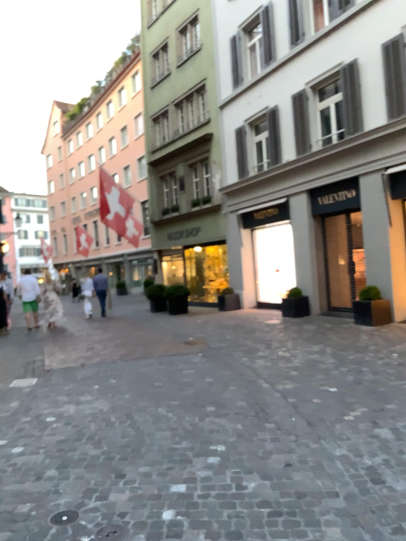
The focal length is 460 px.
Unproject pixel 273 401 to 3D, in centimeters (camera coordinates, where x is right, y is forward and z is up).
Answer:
(69, 446, -134)

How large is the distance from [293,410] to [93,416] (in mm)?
1865

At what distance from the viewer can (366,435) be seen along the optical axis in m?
3.47

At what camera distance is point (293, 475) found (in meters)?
2.90

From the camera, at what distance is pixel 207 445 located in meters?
3.43

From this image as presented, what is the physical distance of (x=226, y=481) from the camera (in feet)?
9.37

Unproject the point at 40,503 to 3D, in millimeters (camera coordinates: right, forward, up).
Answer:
(-970, 2734, -1429)

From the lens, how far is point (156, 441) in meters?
3.57

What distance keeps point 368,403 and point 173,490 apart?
87.5 inches

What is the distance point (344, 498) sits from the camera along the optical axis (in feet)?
8.51

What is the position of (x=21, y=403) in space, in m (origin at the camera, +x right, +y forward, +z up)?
(-1.89, 4.78, -1.46)

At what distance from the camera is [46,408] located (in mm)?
4594

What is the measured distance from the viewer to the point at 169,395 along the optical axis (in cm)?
486

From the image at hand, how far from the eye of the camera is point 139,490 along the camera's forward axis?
2805mm
